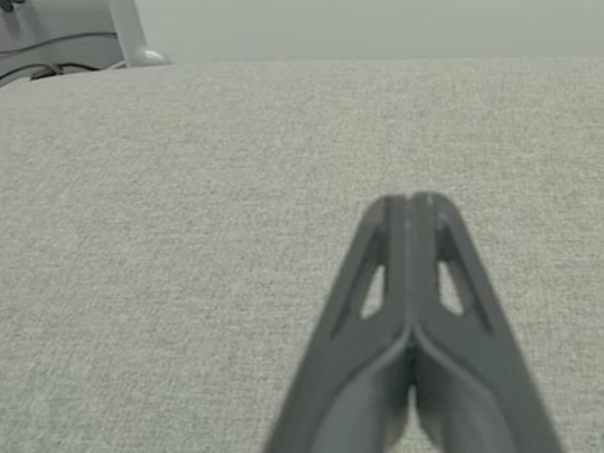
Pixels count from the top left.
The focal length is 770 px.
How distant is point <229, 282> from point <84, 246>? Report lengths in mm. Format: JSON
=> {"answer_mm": 77}
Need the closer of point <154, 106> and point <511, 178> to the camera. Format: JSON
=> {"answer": "point <511, 178>"}
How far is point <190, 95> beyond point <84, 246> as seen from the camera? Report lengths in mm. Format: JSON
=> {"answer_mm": 109}
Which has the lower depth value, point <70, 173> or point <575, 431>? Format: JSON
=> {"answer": "point <575, 431>"}
